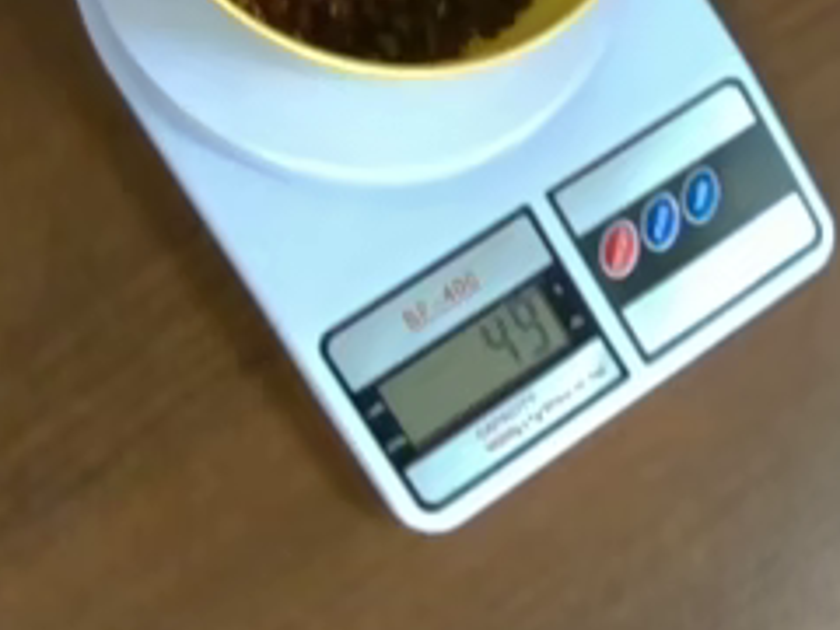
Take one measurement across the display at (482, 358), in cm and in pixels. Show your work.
Actual span ≈ 5.1 cm
Edges: (397, 416), (554, 311)
Span in pixels = √((554 − 397)² + (416 − 311)²) = 189 px
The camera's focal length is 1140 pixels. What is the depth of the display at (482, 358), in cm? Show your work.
Depth = focal length × actual span / span in pixels = 1140 × 5.1 / 189 = 30.8 cm
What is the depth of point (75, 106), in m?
0.309
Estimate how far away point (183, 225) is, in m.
0.312
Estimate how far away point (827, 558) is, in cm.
34.1
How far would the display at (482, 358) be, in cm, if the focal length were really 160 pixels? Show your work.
Depth = focal length × actual span / span in pixels = 160 × 5.1 / 189 = 4.3 cm
